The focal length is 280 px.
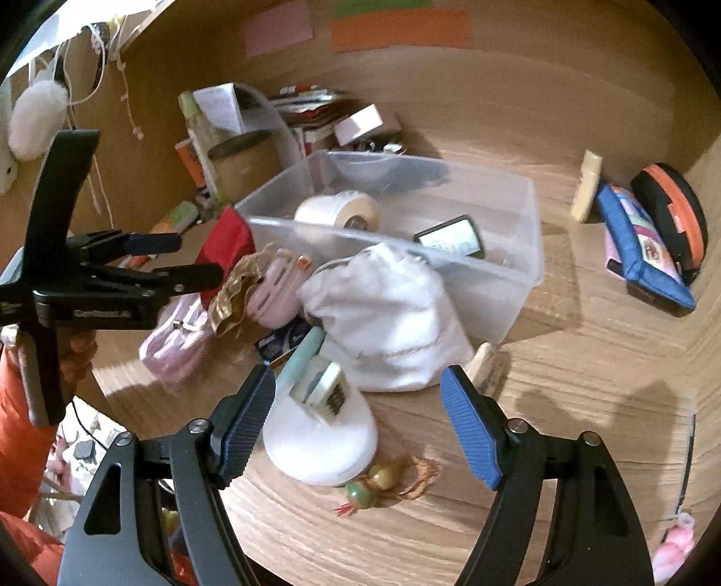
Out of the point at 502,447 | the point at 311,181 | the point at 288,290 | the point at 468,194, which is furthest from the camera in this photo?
the point at 311,181

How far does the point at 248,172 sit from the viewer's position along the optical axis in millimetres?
286

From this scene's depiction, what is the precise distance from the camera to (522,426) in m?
0.066

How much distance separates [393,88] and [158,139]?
391 millimetres

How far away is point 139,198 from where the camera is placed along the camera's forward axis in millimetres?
335

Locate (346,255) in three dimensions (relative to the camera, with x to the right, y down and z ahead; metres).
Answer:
(-0.007, -0.032, 0.198)

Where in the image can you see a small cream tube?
[301, 358]

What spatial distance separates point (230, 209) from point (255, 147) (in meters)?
0.144

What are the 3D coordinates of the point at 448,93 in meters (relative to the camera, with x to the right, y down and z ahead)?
(0.127, -0.285, 0.292)

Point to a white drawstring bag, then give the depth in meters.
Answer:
[387, 315], 0.159 meters

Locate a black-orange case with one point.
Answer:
[671,216]

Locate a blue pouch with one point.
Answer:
[639,257]

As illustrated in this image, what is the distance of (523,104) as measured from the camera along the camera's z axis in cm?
25.1

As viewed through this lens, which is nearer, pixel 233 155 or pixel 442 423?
pixel 442 423

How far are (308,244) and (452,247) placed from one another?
0.369 feet

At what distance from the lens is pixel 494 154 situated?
0.327m

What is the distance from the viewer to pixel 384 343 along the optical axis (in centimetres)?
16.1

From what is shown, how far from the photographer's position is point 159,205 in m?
0.374

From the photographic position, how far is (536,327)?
19.4 cm

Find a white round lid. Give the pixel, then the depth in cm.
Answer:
(320,437), 13.5 cm

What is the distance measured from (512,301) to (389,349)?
8.3cm

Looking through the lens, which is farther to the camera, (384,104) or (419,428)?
(384,104)

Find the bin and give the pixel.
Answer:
(517,270)
